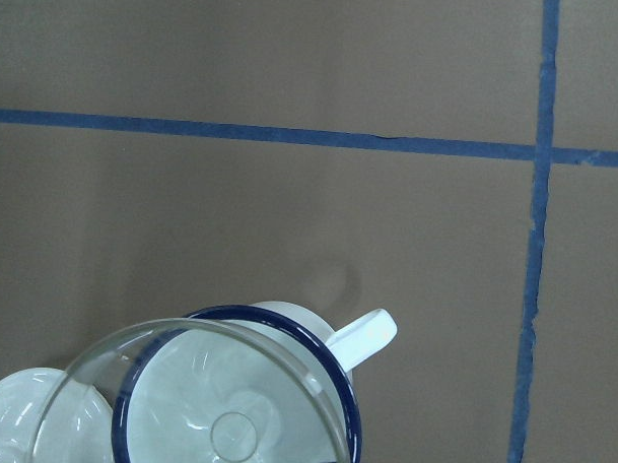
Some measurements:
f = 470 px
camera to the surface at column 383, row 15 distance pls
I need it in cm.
30.6 centimetres.
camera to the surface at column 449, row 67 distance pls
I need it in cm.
29.9 centimetres.
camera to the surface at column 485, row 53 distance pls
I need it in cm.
29.7 centimetres.
